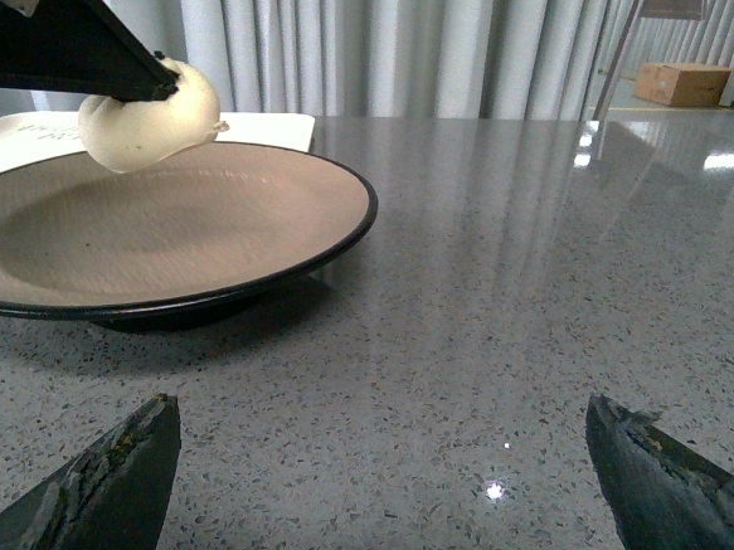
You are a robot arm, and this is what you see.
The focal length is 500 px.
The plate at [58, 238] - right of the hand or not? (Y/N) N
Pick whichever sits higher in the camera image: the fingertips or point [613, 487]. the fingertips
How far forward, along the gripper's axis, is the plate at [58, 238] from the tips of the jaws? 7.0 inches
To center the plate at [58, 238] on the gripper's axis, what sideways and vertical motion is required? left by 6.3 inches and down by 1.5 inches
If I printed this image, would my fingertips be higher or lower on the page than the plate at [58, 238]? lower
